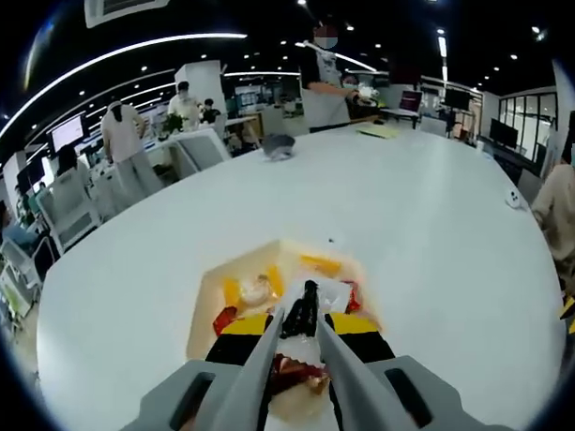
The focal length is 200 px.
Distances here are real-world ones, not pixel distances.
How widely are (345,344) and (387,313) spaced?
169 millimetres

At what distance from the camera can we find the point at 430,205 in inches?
14.42

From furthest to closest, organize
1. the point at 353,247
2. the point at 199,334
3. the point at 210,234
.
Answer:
the point at 210,234
the point at 353,247
the point at 199,334

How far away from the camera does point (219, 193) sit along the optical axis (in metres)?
0.500

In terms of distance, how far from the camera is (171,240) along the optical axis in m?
0.349

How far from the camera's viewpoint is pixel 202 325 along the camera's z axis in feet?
0.565

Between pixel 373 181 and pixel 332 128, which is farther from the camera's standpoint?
pixel 332 128

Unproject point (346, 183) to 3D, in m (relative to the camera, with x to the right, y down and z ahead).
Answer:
(0.148, -0.082, 0.480)

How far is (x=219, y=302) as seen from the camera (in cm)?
20.8

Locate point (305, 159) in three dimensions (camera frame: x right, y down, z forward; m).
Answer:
(0.060, -0.191, 0.662)

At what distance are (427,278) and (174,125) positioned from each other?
296.0 cm

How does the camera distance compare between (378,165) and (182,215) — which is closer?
(182,215)

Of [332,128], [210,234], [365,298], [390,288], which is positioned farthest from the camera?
[332,128]

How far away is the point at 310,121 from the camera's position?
1.173 metres

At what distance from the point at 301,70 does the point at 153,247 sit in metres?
1.206

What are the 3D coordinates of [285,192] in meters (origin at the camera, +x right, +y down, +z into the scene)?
(-0.005, -0.054, 0.465)

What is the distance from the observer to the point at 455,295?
18.2 centimetres

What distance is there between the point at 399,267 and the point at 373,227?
0.321 feet

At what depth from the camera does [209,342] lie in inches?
6.38

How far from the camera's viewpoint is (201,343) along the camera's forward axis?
155mm

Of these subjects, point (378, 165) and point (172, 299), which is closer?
point (172, 299)

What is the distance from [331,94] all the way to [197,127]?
2.156 m

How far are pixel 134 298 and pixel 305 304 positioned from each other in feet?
0.940
